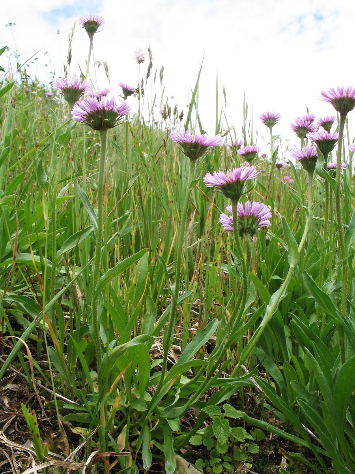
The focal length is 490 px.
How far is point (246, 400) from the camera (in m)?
0.369
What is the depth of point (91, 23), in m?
0.444
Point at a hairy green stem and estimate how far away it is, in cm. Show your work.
Location: (340, 230)
Edges: (340, 112), (342, 362)
Size in the image = √((342 - 340)² + (362 - 112)²) = 250 px
Physical size ≈ 17.0 cm
Distance from the camera = focal length · physical size / size in the image = 490 · 17.0 / 250 = 33.3 cm
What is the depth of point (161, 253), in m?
0.453
